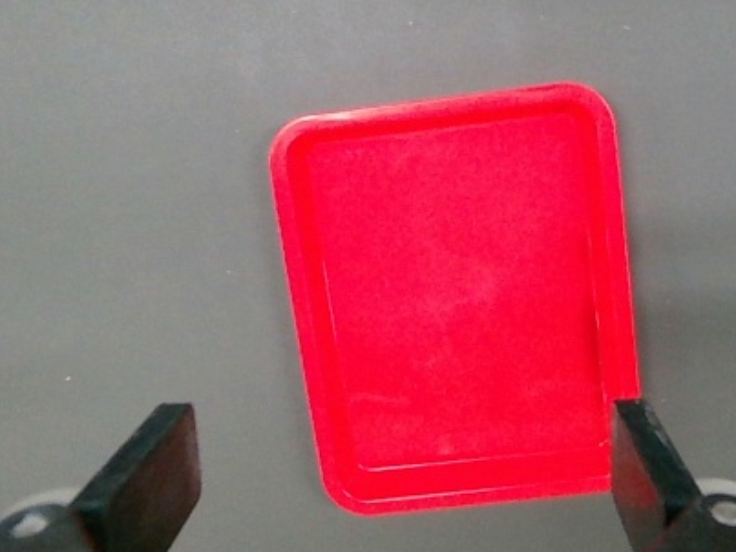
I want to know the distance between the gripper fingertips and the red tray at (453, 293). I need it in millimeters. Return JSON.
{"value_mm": 424}
